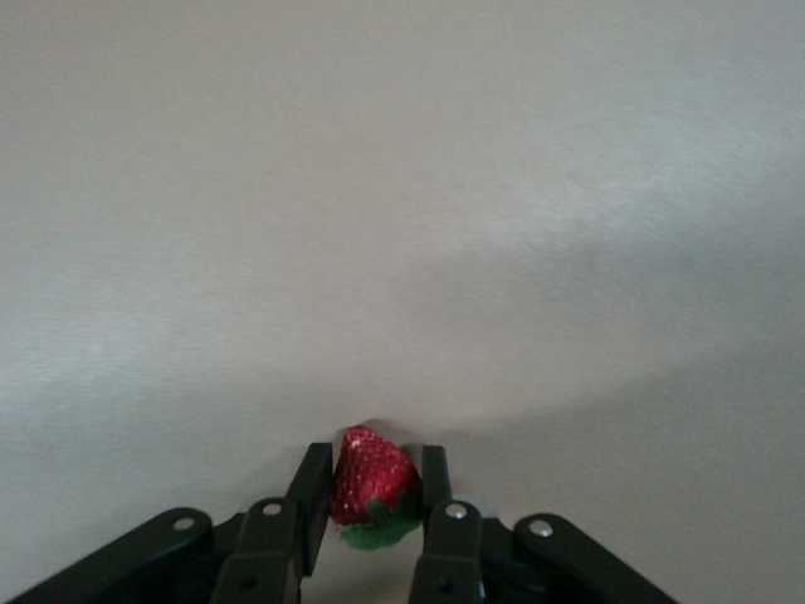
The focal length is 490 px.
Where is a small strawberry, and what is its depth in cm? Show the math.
Location: (375, 506)
Opposite edges: (376, 432), (376, 548)
Apparent span = 548 - 432 = 116 px
Real span ≈ 3.4 cm
Depth = focal length * real span / apparent span = 490 * 3.4 / 116 = 14.4 cm
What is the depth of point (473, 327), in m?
0.17
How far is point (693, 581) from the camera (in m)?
0.17
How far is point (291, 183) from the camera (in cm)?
16.7
